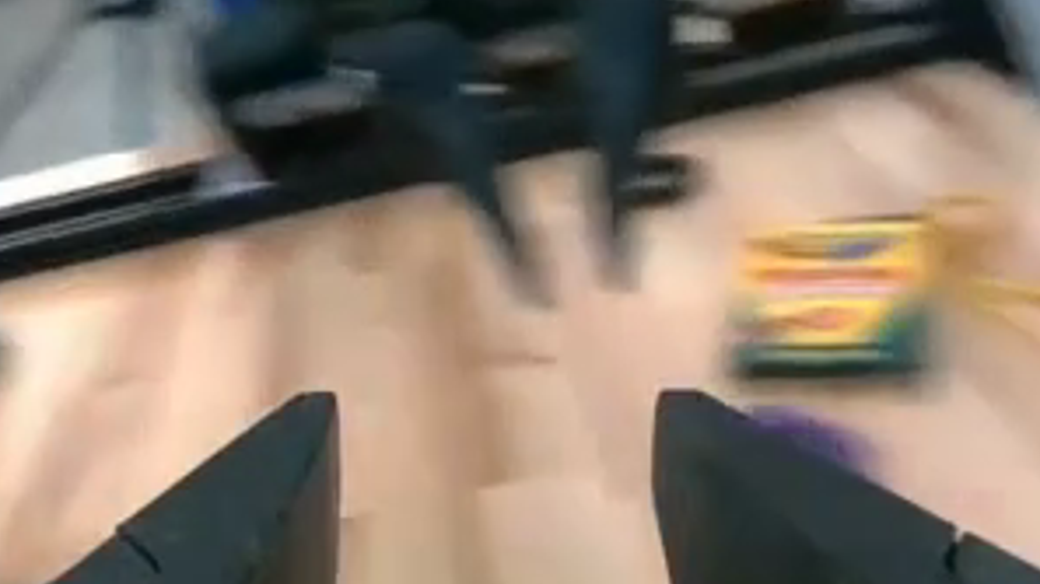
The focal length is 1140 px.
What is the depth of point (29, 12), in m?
4.67
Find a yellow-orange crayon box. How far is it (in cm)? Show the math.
Pixel: (835, 278)
Endpoints: (737, 297), (933, 297)
Size in pixels = 933 - 737 = 196 px
True size ~ 7.4 cm
Distance = focal length * true size / size in pixels = 1140 * 7.4 / 196 = 43.0 cm
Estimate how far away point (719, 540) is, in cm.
8.9
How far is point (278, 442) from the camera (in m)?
0.09
